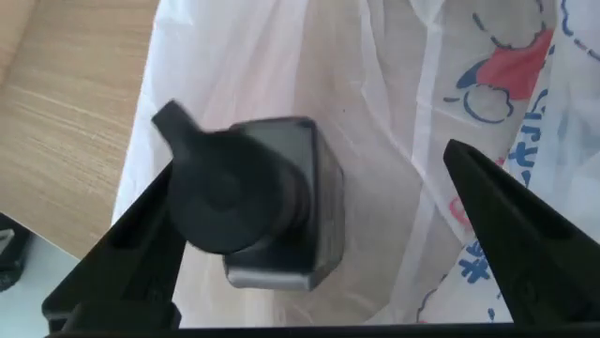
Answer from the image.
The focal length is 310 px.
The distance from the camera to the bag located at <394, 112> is 0.19 m.
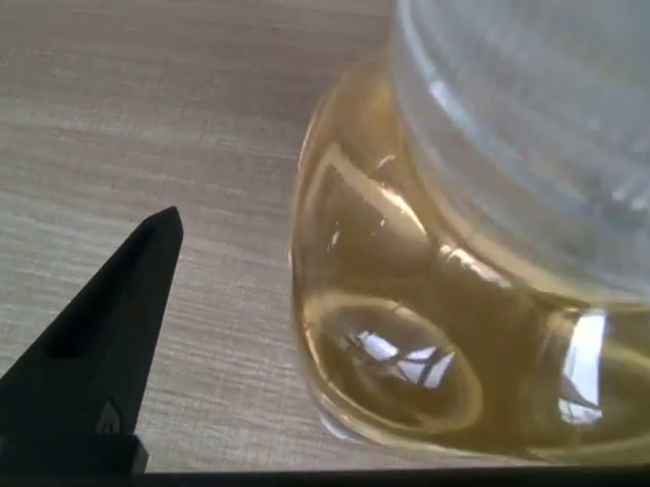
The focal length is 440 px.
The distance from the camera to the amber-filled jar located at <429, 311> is 0.19 m.
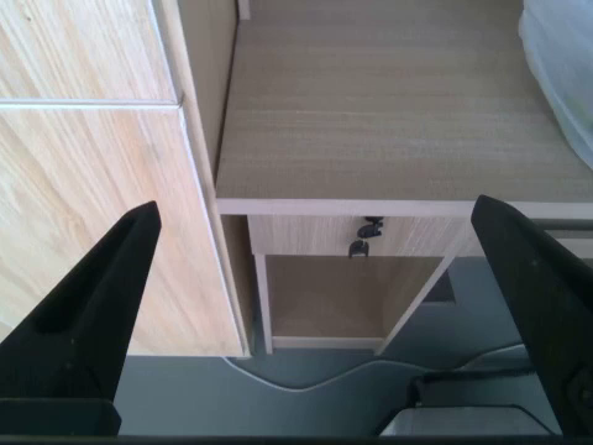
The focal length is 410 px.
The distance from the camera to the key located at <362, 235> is 0.47 m.
